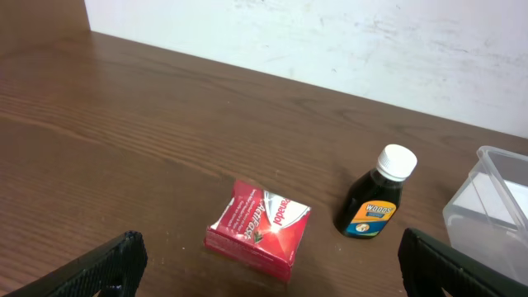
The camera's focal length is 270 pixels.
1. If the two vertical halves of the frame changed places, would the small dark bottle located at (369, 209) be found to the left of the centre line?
yes
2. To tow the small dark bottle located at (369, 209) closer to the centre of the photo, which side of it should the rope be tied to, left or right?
left
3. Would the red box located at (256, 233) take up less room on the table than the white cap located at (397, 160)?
no
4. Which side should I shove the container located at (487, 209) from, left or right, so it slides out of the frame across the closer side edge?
left
